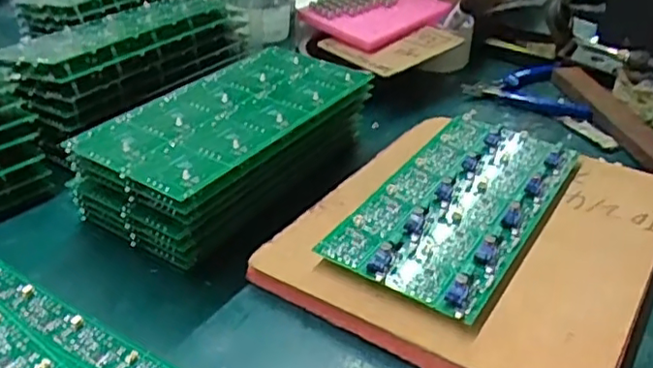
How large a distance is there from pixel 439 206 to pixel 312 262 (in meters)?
0.104

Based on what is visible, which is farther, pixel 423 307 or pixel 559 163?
pixel 559 163

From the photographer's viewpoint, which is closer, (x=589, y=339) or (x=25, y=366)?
(x=25, y=366)

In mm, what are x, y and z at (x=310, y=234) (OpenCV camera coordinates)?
(-11, 34, 420)

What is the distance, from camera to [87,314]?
0.381 m

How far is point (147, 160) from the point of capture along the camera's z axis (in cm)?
39.3

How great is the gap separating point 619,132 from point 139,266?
443mm

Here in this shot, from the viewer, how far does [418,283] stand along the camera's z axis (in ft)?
1.202

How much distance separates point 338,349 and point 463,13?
1.636 feet

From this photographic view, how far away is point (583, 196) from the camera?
1.534 ft

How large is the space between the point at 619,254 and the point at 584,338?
8.7 centimetres

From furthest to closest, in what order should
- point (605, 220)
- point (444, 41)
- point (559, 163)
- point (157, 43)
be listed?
point (444, 41) > point (157, 43) > point (559, 163) > point (605, 220)

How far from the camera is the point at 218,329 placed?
372mm

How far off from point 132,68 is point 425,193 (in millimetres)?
288

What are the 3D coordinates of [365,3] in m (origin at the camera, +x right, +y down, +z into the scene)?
(0.048, -0.222, 0.762)

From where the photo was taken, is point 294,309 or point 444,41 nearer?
point 294,309

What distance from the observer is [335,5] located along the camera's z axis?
0.750 m

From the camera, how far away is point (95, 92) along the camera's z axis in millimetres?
523

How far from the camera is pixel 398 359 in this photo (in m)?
0.352

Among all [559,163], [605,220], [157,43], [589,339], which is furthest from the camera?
[157,43]

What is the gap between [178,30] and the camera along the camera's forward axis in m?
0.598

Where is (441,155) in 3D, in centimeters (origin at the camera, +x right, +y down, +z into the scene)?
(9.2, -2.3, 49.7)

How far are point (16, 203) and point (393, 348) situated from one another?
30.8 centimetres
